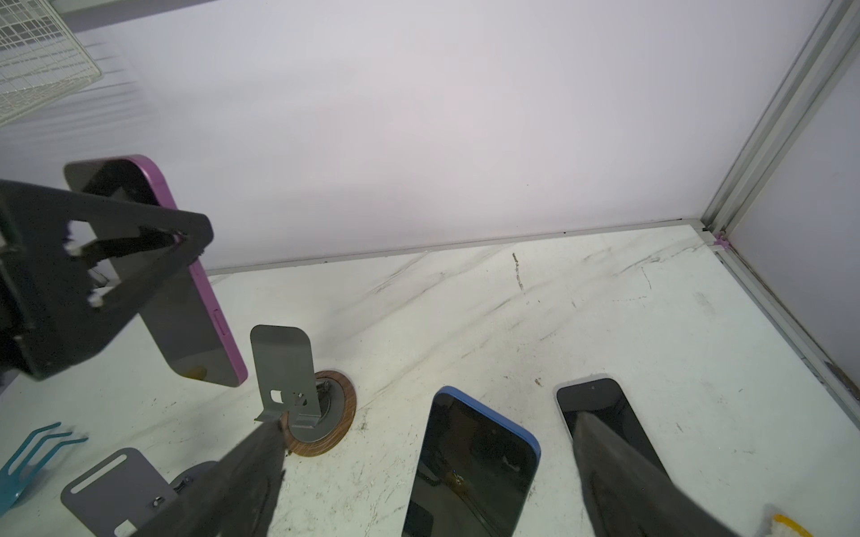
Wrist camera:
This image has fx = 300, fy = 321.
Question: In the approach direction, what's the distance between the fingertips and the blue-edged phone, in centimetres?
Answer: Roughly 5.7 centimeters

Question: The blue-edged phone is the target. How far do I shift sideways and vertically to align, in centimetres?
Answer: 3.4 centimeters right / 10.0 centimeters down

